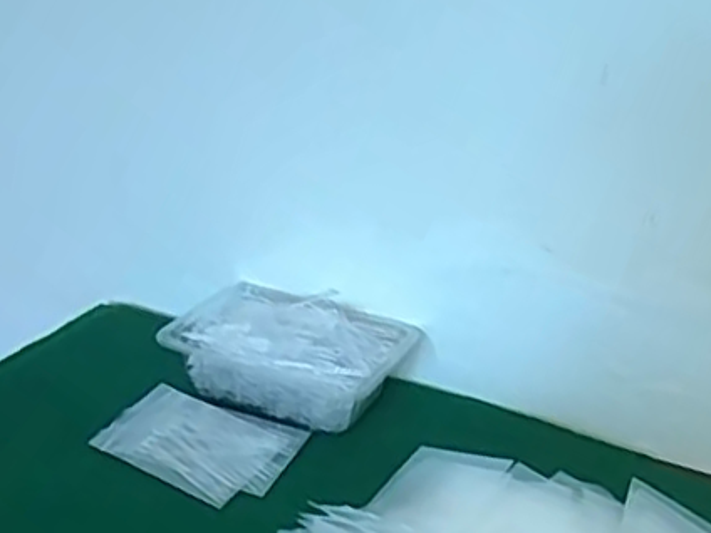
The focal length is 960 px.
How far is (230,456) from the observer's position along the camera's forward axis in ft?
2.221

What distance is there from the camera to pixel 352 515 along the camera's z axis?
0.590 metres

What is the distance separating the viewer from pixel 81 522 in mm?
697

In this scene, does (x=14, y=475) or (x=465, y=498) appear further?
(x=14, y=475)

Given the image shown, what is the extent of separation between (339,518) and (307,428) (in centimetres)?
13.0

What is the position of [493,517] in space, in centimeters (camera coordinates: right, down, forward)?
(8.4, 15.2, 58.2)

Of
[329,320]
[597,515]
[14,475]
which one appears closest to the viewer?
[597,515]

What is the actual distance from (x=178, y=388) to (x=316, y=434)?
12.5 centimetres

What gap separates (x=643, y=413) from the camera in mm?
762

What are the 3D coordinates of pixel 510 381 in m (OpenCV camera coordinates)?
(0.127, 0.094, 0.786)

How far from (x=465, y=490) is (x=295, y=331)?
19.7 cm

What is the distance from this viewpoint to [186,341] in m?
0.739

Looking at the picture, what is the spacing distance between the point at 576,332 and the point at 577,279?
5.1 cm

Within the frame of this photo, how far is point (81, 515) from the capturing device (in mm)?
697

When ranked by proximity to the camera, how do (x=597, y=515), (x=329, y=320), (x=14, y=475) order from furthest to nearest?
(x=329, y=320) → (x=14, y=475) → (x=597, y=515)

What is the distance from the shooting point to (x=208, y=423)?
710 mm

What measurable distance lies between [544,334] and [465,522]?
27.4 centimetres

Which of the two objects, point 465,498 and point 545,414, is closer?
point 465,498

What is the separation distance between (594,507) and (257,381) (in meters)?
0.259

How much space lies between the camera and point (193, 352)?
2.417 feet

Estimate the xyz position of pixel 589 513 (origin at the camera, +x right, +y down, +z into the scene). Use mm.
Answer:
(144, 153, 594)

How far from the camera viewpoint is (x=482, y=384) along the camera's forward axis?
780 mm

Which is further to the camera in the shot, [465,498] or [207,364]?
[207,364]
